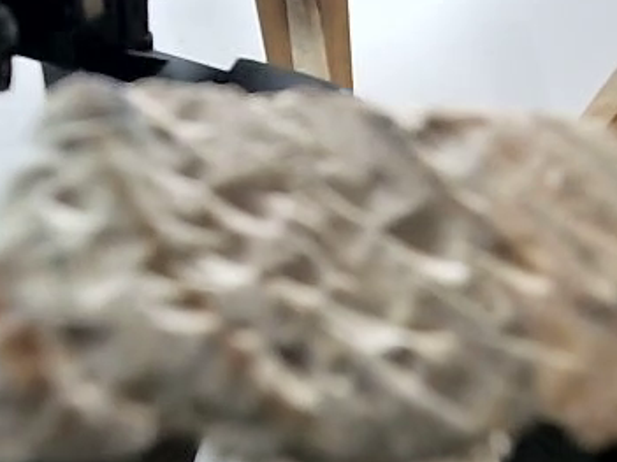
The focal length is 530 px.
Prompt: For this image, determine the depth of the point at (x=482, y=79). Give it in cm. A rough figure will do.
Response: 30 centimeters

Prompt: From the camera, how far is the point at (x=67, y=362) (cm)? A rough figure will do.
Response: 5 centimeters

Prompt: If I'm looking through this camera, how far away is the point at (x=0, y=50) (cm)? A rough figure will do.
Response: 10 centimeters

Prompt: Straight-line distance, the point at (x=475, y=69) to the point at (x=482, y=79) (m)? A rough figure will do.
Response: 0.01 meters

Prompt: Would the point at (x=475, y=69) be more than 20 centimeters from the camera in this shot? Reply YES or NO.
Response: YES

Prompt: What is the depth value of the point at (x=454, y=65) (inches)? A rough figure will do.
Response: 12 inches

